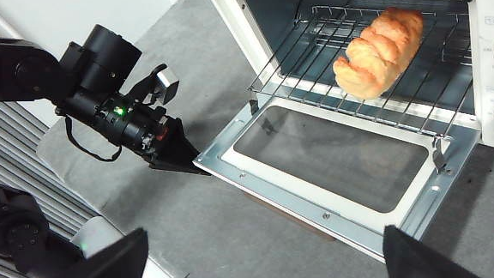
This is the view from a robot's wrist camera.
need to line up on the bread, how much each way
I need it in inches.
4.7 to the right / 1.0 up
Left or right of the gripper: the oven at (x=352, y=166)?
right
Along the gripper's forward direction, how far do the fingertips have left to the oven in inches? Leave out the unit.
12.5
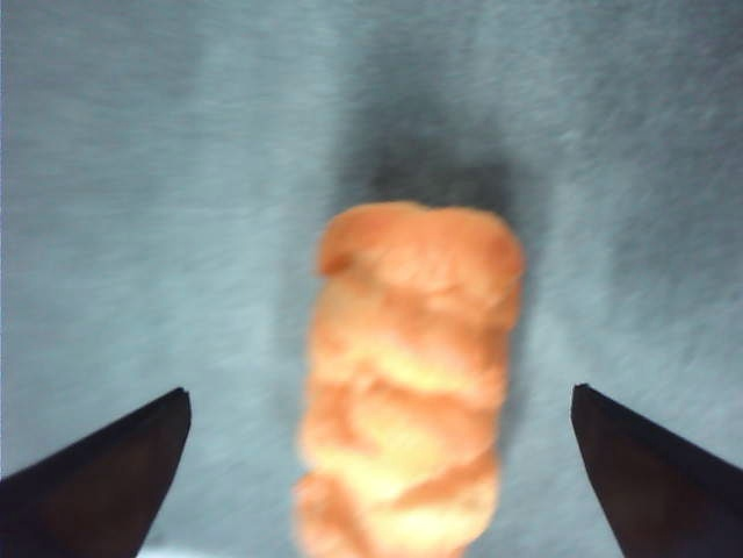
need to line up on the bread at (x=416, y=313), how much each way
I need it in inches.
0.3 to the right / 0.6 up
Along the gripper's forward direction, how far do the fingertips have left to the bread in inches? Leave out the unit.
0.7
